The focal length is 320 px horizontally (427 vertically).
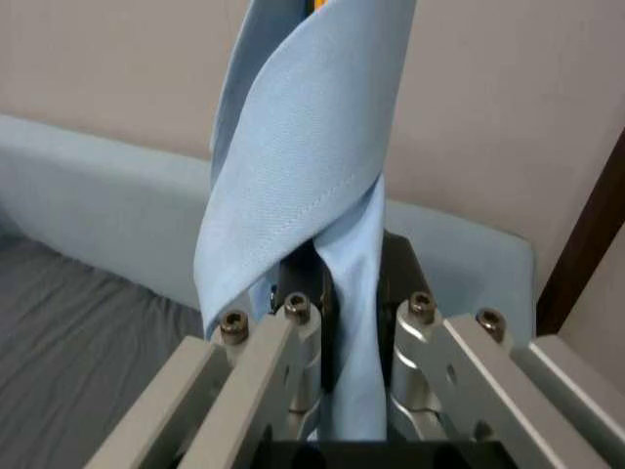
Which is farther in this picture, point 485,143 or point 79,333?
point 79,333

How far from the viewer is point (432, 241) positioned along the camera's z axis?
0.653 metres

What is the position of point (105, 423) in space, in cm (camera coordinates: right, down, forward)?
(-53.9, 37.4, 82.5)

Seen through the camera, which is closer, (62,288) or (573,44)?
(573,44)

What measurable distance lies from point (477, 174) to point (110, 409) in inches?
39.45

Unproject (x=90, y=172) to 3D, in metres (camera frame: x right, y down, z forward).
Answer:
(-0.649, -0.137, 0.927)

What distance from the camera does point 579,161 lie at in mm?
522

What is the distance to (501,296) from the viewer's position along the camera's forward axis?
590 millimetres

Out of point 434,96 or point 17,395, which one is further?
point 17,395

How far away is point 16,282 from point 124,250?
1.598 feet

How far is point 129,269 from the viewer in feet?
3.664

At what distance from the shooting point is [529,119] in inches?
20.60

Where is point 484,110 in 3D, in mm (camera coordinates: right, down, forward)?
(302, -160, 544)

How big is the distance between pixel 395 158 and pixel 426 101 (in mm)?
102

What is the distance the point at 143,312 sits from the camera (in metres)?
1.059

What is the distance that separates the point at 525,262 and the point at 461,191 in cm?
15.8

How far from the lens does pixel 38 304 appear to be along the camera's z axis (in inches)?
43.35

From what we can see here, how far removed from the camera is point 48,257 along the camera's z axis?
1.246m

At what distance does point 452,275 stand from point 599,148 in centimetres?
27.3

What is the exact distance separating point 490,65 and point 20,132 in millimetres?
1343

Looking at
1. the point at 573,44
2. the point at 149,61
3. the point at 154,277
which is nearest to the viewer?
the point at 573,44

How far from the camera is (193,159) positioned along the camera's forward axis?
0.871 metres

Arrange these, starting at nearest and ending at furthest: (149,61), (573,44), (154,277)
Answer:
1. (573,44)
2. (149,61)
3. (154,277)
